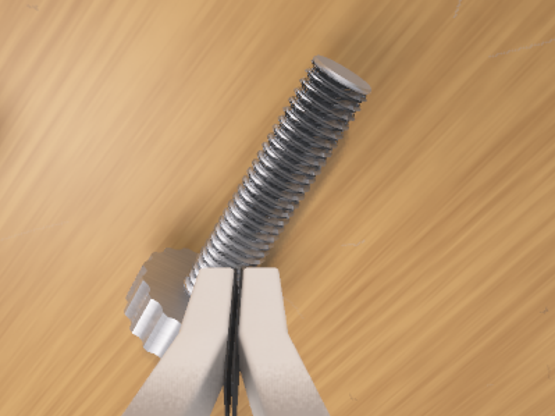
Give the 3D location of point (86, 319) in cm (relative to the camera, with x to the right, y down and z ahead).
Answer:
(-7.5, 4.4, 24.1)

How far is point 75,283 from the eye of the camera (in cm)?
23.4

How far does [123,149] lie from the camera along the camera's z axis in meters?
0.210

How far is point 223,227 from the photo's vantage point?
192mm

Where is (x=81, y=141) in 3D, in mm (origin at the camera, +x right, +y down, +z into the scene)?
(-66, -23, 208)

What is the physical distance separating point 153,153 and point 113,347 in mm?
86

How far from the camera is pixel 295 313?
242 mm

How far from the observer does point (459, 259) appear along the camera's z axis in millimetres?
233

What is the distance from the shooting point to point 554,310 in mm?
244

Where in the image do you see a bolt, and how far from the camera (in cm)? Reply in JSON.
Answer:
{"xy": [252, 202], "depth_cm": 18.6}

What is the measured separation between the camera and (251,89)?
20.2 centimetres

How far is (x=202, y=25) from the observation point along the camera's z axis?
0.192 metres
